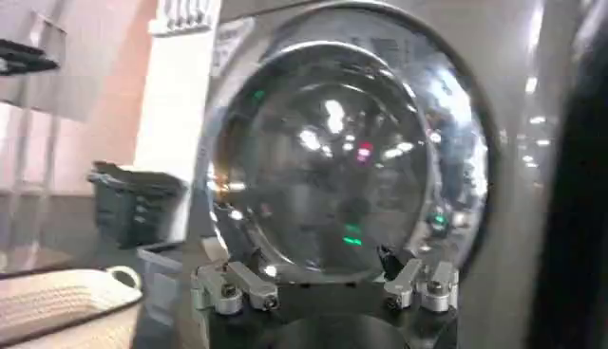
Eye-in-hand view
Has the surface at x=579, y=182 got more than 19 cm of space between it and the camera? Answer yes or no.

yes

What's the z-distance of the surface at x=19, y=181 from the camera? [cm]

roughly 131.7 cm

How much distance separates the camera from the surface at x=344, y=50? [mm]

roughly 526 mm

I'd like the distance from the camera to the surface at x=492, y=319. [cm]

roughly 43.8 cm

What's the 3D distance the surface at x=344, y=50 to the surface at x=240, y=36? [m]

roughly 0.270 m

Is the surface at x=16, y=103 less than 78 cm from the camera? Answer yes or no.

no

